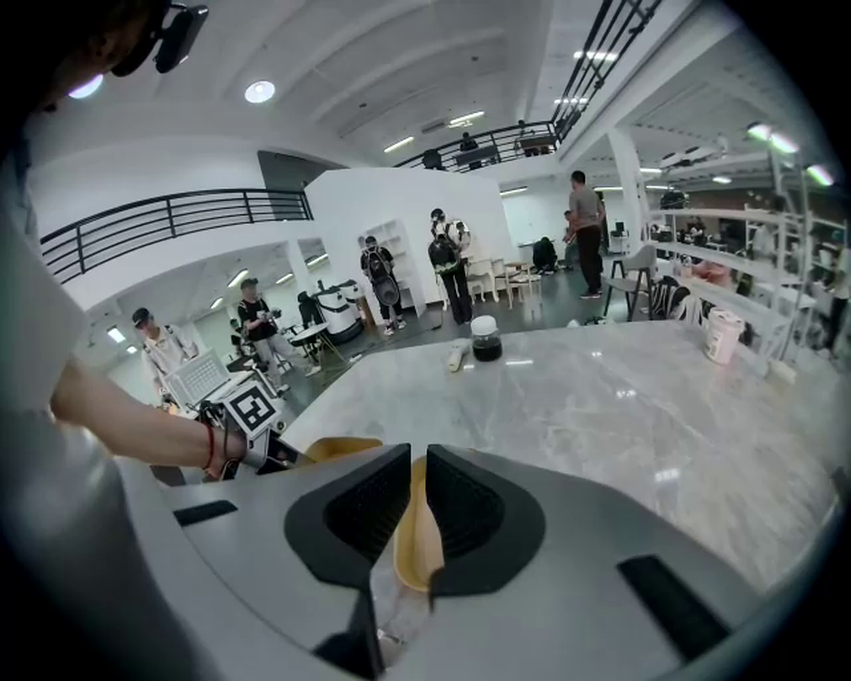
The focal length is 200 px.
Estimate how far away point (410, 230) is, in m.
3.442
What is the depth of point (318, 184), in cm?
341.6
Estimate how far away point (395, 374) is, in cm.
60.5
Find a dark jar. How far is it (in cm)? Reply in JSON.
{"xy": [487, 339], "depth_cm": 49.9}
